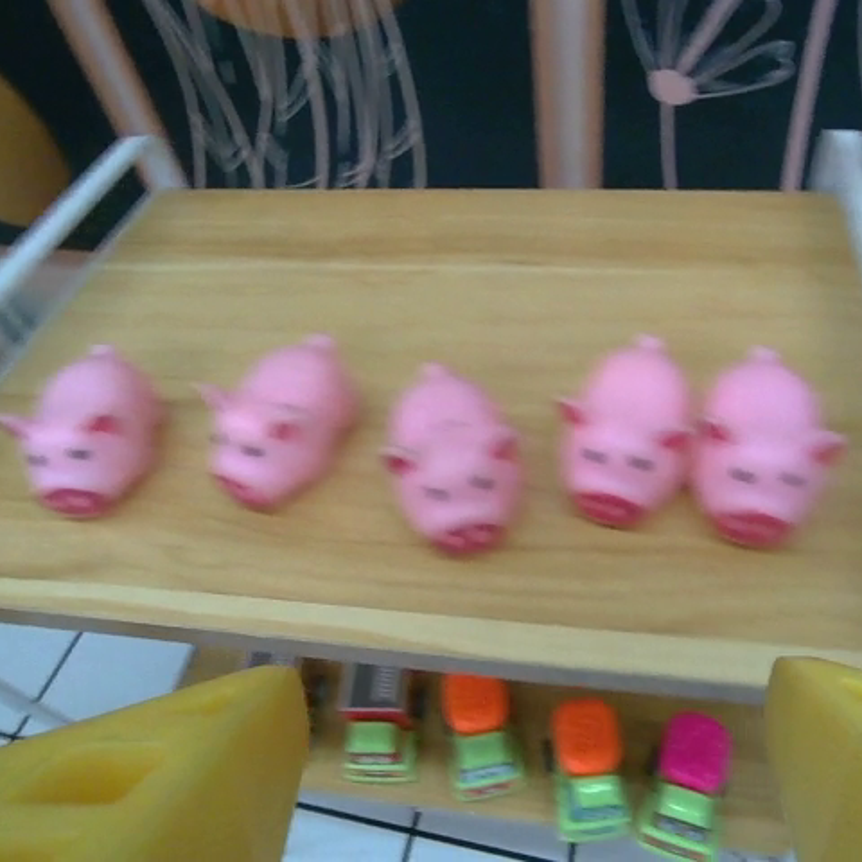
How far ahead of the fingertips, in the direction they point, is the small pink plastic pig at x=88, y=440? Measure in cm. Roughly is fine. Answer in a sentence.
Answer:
Counting only the direction the gripper points, the small pink plastic pig at x=88, y=440 is ahead of the jaw tips by 10 centimetres.
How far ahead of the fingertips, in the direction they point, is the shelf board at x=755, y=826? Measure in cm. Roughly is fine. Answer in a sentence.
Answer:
Counting only the direction the gripper points, the shelf board at x=755, y=826 is ahead of the jaw tips by 12 centimetres.
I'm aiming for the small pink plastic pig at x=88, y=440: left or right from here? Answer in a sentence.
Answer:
Horizontally, the small pink plastic pig at x=88, y=440 is offset from the gripper to the left.
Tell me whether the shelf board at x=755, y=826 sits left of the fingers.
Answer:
no
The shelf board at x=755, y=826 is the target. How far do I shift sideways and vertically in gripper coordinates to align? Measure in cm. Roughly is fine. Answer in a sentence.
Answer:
In the gripper's frame, pointing the fingers straight at the shelf board at x=755, y=826 calls for a shift of 9 centimetres right and 20 centimetres down.
